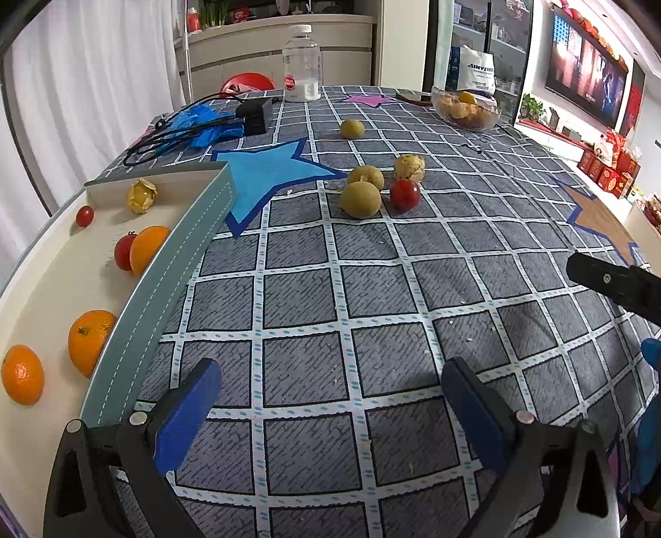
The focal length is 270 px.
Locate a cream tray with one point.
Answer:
(46, 284)

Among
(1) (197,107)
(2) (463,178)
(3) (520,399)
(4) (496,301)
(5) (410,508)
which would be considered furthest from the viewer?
(1) (197,107)

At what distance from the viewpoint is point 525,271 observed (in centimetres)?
15.1

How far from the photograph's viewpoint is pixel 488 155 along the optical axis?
0.281 meters

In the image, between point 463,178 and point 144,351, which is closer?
point 144,351

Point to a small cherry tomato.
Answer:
(84, 215)

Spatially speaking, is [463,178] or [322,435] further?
[463,178]

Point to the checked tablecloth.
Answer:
(381, 301)

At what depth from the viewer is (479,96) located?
1.256 meters

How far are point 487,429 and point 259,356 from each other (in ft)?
0.325

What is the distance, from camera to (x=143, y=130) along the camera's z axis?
0.917 meters

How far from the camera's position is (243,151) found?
0.885 feet

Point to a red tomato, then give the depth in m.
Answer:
(123, 251), 0.137 m

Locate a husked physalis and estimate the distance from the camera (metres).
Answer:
[142, 195], 0.184 metres

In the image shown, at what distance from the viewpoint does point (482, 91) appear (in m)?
1.245

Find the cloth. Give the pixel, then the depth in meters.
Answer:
(428, 236), 0.171 meters

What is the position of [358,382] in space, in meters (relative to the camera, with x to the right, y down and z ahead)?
(0.012, 0.049, 0.108)

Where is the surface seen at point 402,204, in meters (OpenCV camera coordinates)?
(0.051, -0.047, 0.184)

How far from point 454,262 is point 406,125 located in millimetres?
270

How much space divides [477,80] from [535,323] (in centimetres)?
183.2

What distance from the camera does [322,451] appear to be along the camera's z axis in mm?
88

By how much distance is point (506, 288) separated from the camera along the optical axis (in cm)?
14.1

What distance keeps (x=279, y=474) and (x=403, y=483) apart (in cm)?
4.9
